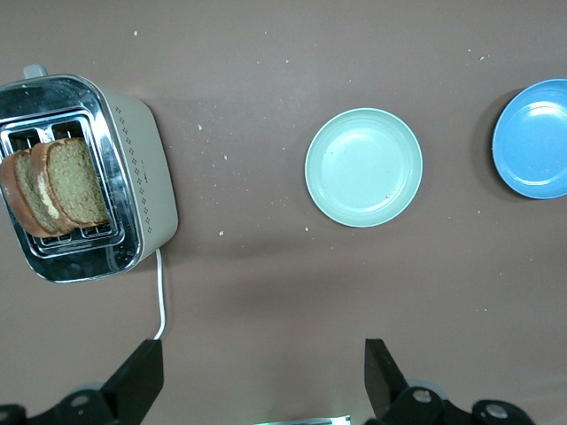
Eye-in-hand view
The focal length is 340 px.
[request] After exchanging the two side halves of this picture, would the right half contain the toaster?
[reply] Yes.
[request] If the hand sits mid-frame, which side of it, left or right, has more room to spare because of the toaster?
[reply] Right.
